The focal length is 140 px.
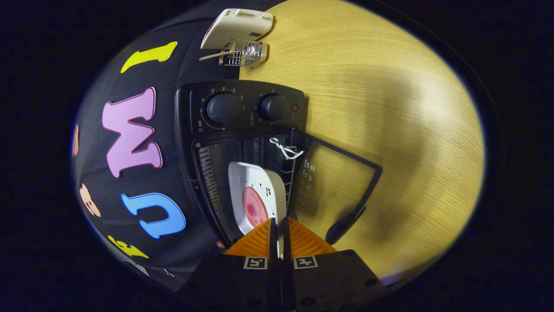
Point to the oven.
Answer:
[242, 143]

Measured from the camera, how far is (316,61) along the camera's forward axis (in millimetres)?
187

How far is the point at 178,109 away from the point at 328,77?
0.723ft

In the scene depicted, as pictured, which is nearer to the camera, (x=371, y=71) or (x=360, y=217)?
(x=371, y=71)

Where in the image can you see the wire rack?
(283,173)

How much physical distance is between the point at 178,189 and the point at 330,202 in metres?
0.597

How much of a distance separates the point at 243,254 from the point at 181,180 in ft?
1.886

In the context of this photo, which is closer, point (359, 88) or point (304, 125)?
point (359, 88)

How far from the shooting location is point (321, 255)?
63mm

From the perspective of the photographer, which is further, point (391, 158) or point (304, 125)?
point (304, 125)

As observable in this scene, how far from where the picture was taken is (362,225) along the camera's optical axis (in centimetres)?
18.4

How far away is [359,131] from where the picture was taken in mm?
174

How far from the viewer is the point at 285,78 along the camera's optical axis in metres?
0.240

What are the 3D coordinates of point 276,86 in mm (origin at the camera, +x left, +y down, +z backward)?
(5, -107, -158)

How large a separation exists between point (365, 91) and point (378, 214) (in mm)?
217

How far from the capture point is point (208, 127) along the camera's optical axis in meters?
0.130

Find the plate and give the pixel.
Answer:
(255, 190)

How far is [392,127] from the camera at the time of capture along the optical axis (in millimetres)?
137

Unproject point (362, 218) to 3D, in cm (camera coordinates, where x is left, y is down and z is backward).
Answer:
(-13.7, 11.5, -18.4)

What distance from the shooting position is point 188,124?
11.4 centimetres
